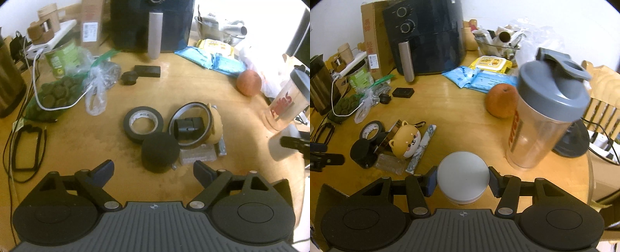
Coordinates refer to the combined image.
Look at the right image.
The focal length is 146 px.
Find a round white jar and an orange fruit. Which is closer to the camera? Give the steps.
Round white jar: pixel (463, 174), depth ≈ 12.7 cm
Orange fruit: pixel (501, 100), depth ≈ 28.8 cm
Compare the depths: 12.7 < 28.8
Closer to the camera: round white jar
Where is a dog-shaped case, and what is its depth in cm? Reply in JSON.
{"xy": [406, 139], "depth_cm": 25.4}
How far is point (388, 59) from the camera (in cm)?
46.7
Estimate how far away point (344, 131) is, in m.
0.345
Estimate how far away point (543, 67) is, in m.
0.122
